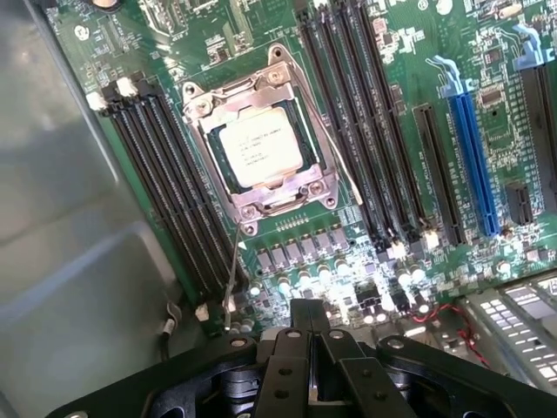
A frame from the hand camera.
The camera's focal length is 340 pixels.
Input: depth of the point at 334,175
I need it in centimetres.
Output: 20.8 cm.
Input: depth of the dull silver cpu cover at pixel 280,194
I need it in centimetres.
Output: 21.2 cm.
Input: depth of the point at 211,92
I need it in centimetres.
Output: 20.0 cm.
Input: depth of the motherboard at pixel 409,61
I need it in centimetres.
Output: 19.2 cm.
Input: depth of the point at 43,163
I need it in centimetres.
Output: 16.4 cm.
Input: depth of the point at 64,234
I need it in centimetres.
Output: 16.2 cm.
